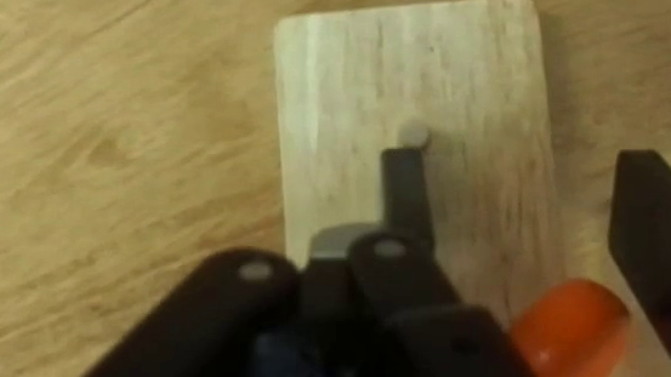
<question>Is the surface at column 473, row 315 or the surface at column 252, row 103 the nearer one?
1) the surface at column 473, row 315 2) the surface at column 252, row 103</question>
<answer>1) the surface at column 473, row 315</answer>
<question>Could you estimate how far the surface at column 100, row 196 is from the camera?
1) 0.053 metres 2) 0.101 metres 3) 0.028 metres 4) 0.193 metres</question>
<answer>4) 0.193 metres</answer>
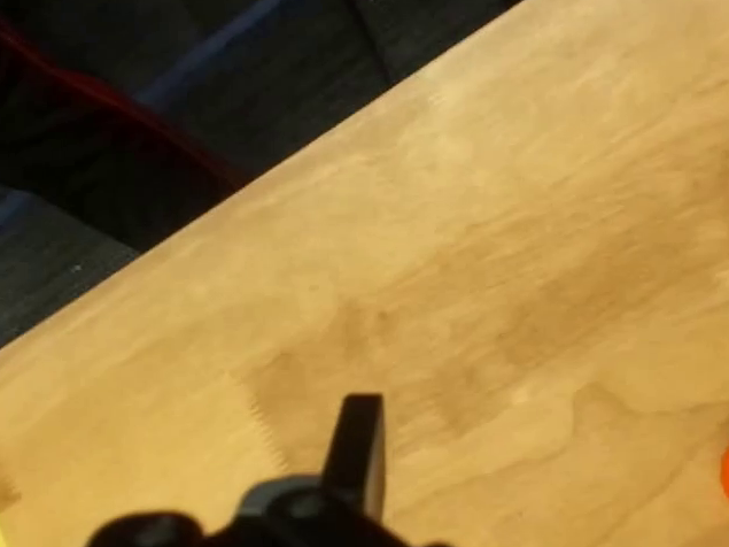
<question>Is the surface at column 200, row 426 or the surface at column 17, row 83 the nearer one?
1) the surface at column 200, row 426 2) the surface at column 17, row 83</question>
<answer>1) the surface at column 200, row 426</answer>
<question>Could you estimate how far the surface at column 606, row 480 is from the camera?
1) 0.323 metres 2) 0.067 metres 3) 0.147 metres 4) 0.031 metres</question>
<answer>1) 0.323 metres</answer>
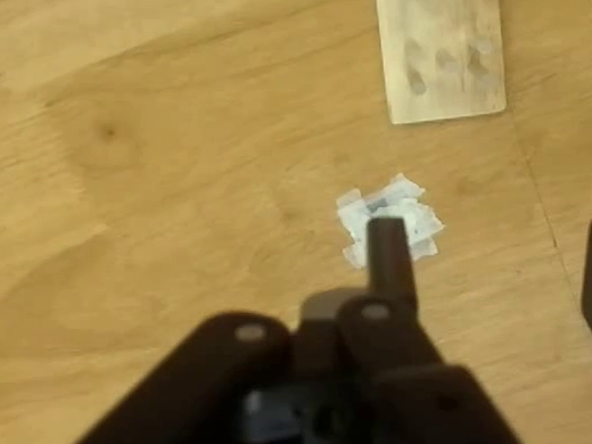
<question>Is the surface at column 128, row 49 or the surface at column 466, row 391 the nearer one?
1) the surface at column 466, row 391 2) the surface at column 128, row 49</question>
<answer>1) the surface at column 466, row 391</answer>
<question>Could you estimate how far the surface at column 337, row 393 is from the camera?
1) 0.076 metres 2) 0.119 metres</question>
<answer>2) 0.119 metres</answer>
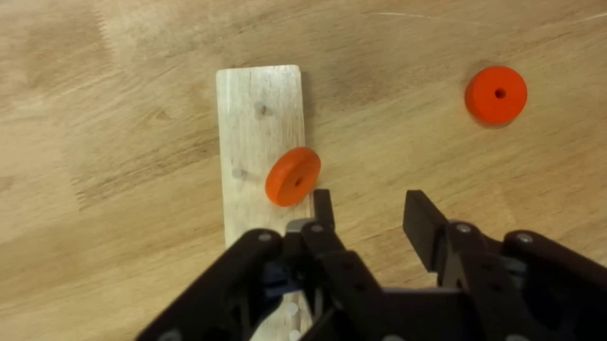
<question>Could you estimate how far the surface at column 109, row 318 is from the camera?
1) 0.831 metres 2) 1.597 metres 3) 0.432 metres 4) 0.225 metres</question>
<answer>4) 0.225 metres</answer>
